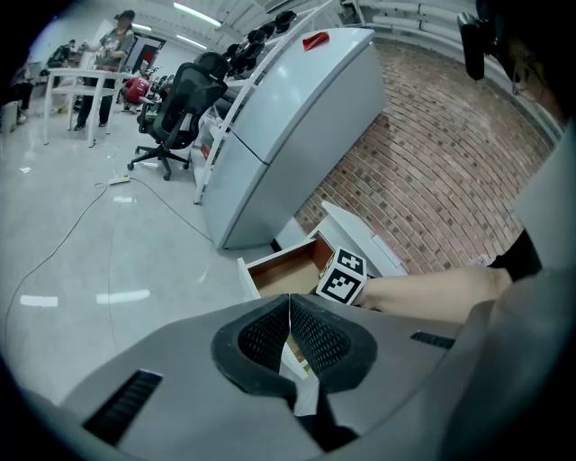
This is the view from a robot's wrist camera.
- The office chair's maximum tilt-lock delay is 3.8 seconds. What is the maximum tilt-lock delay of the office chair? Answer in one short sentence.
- The office chair's maximum tilt-lock delay is 3.8 seconds.
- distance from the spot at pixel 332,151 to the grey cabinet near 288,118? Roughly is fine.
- 42 cm.
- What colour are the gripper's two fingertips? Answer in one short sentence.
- The gripper's fingertips are black.
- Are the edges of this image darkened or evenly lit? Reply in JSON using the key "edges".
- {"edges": "darkened"}
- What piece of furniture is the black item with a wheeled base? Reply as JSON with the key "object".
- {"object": "office chair"}
